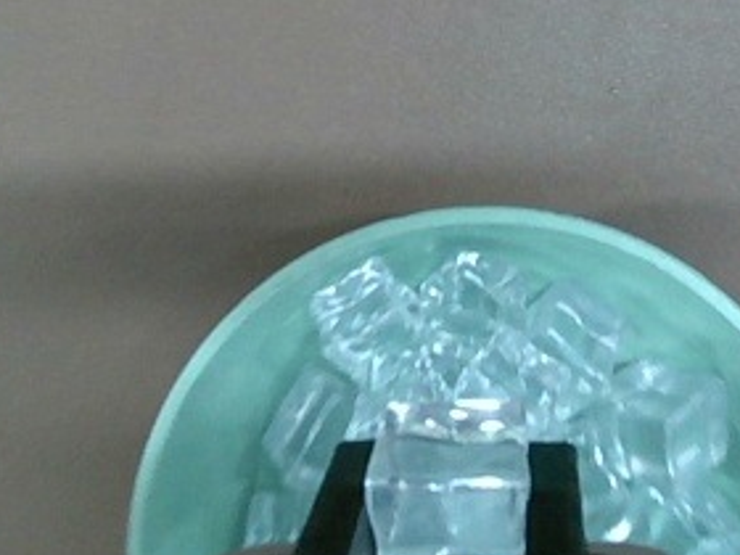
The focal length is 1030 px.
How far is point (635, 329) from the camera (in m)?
0.208
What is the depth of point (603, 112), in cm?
24.0
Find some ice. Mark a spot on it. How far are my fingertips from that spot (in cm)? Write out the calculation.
Where the fingertips would meet: pixel (453, 500), depth ≈ 16.4 cm
Ice: pixel (447, 482), depth ≈ 13.9 cm
Forward = object depth - fingertip depth = 13.9 - 16.4 = -2.5 cm
Right of the fingertips ≈ 0.1 cm
Down from the fingertips ≈ -1.1 cm
Total distance = √(forward² + right² + down²) = √((-2.5)² + 0.1² + (-1.1)²) = 2.7 cm
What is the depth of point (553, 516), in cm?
13.5
